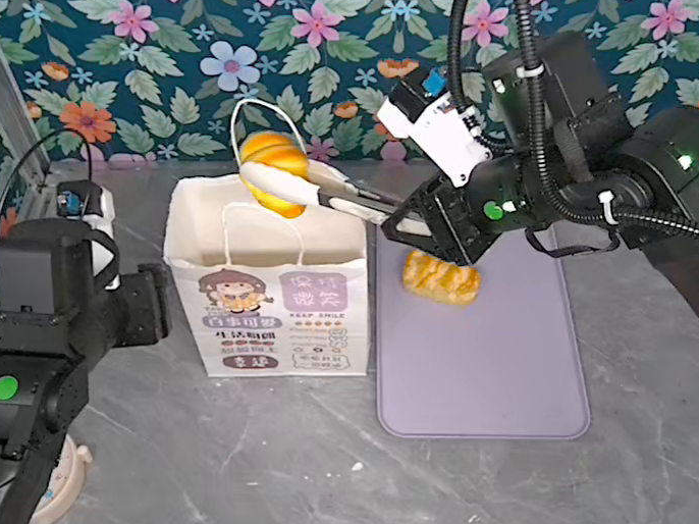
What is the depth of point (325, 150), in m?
1.250
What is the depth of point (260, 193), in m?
0.717
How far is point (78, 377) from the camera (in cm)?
52.1
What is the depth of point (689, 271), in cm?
45.6
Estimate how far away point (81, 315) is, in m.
0.580
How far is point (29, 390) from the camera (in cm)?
47.1
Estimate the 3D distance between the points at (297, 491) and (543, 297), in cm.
43.1
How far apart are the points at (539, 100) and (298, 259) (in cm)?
34.8
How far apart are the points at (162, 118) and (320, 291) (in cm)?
51.9
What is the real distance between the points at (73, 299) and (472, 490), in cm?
56.3
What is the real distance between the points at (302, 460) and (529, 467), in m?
0.279
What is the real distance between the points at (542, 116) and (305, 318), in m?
0.451
